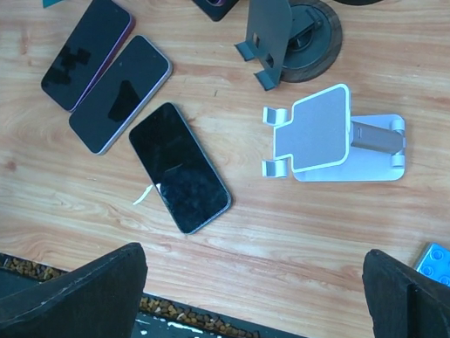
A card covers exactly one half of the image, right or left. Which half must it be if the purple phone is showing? Right
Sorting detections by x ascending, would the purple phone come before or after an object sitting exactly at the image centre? Before
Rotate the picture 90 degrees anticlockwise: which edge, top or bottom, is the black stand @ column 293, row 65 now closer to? Top
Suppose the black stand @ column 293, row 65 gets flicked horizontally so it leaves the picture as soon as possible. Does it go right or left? Right
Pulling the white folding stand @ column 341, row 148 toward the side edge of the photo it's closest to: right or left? Right
